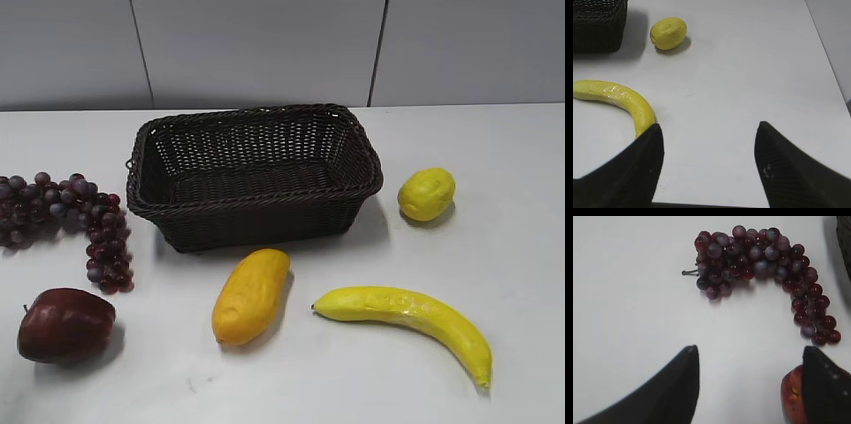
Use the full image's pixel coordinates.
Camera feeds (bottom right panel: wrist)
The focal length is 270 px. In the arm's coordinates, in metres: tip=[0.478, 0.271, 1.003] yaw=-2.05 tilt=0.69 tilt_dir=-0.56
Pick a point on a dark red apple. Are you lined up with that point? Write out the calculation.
Dark red apple: at (793, 397)
Going straight down, the gripper lands at: (735, 379)
Offset right in the picture ≈ 0.062 m
Offset up in the picture ≈ -0.020 m
Picture right, in the arm's axes = (cos(yaw), sin(yaw)) = (cos(-2.05), sin(-2.05)) = (-0.461, -0.887)
Picture up, in the arm's axes = (-sin(yaw), cos(yaw)) = (0.887, -0.461)
Move = offset right × picture right + offset up × picture up = 0.062 × (-0.461, -0.887) + (-0.020) × (0.887, -0.461) = (-0.046, -0.046) m
Goal = tip + move = (0.478, 0.271) + (-0.046, -0.046) = (0.432, 0.225) m
Distance to move = √((-0.046)² + (-0.046)²) = 0.065 m
Lined up (within 0.02 m)? 0.065 ≥ 0.02, so no
